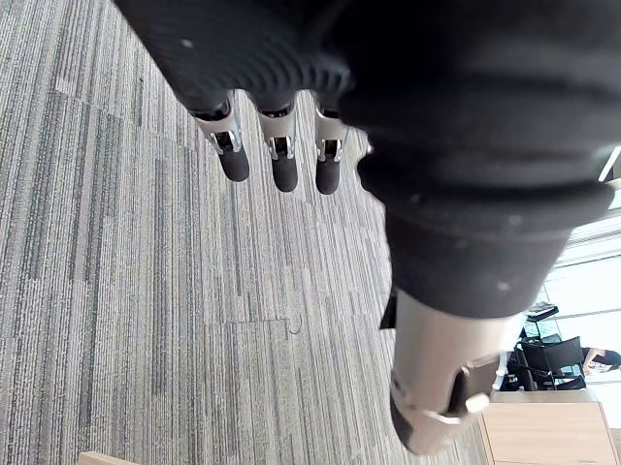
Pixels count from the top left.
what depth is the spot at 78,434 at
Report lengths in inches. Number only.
18.5
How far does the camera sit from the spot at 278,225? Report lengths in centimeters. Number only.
105.2
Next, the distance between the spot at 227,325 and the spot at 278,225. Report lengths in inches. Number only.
16.2
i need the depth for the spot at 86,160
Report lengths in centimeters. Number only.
59.1
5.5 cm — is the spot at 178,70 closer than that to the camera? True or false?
false
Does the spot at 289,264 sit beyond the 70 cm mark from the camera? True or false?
true
